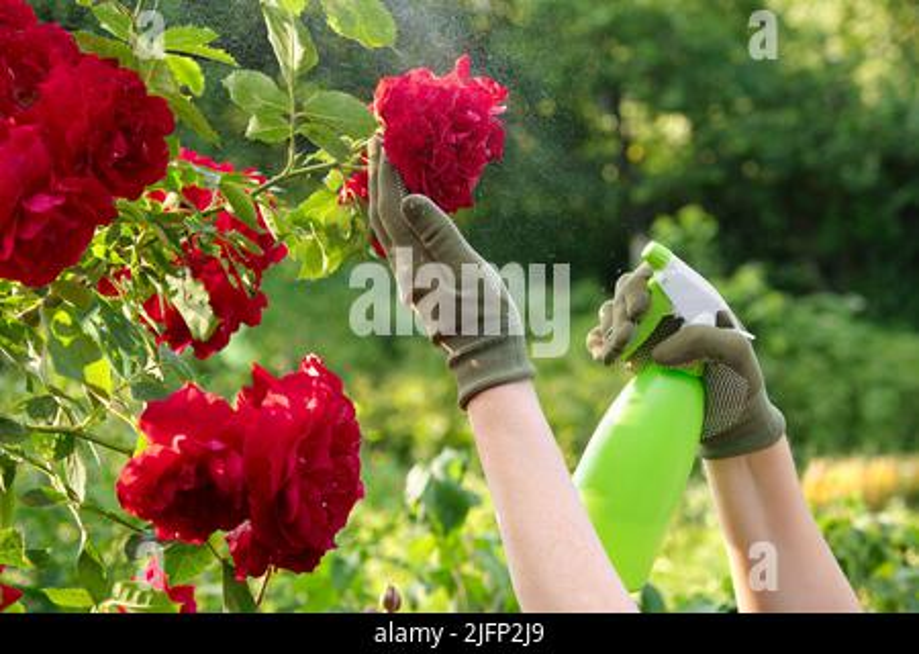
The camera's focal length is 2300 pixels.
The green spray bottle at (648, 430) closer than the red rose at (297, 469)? No.
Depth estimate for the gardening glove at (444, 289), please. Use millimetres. About 1757 mm.
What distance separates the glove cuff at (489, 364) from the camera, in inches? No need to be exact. About 68 in.
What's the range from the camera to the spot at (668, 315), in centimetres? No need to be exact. About 202 cm.
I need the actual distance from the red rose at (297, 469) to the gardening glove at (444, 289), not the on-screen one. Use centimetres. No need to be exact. About 21 cm.
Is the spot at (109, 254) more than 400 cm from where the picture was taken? No.
